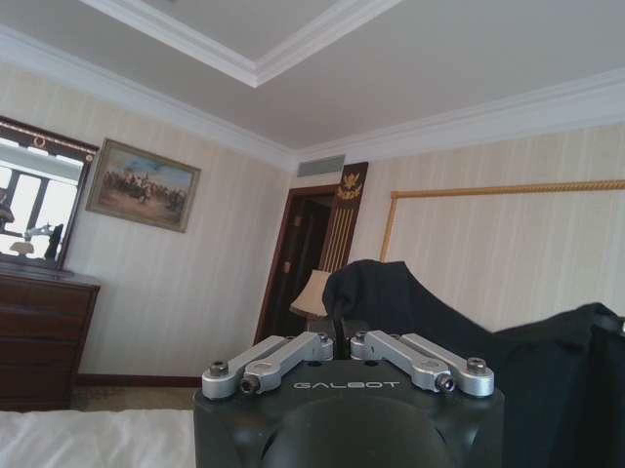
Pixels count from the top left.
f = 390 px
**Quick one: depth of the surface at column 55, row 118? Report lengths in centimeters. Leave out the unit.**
286

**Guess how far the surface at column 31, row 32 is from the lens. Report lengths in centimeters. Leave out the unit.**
260

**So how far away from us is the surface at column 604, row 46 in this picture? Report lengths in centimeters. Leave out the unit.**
161

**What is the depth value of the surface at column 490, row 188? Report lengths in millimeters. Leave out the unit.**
2160

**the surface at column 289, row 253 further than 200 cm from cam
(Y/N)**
Y

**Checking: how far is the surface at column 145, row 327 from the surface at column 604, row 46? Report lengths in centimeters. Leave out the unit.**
355

